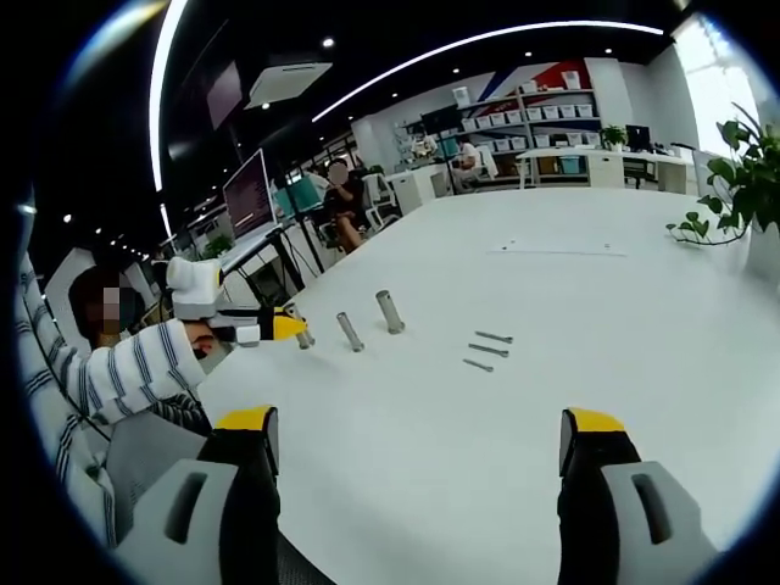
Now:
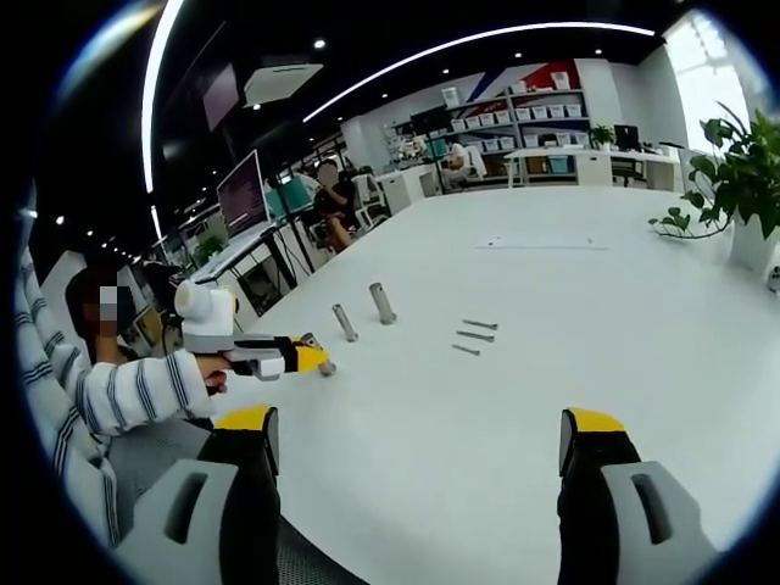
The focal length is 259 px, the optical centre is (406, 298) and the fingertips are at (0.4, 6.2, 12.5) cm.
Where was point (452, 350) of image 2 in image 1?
[464, 365]
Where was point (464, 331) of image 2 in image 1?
[476, 344]
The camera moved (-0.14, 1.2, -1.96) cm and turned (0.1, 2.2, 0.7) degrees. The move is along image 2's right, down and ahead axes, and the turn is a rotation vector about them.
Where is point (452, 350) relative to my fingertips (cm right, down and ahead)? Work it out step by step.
In image 1: (464, 365)
Lens distortion: too large to triangulate
Depth ≈ 31.3 cm
Right of the camera ≈ 5.7 cm
Down from the camera ≈ 6.5 cm
From the fingertips = (right, down, depth) - fingertips = (5.7, 6.5, 31.3) - (0.4, 6.2, 12.5) = (5.3, 0.3, 18.8) cm
Between the fingers? no
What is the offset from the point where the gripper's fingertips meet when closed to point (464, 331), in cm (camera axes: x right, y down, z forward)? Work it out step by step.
In image 1: (476, 344)
Lens distortion: too large to triangulate
Depth ≈ 33.4 cm
Right of the camera ≈ 7.6 cm
Down from the camera ≈ 4.4 cm
From the fingertips = (right, down, depth) - fingertips = (7.6, 4.4, 33.4) - (0.4, 6.2, 12.5) = (7.2, -1.8, 20.9) cm
Between the fingers? no
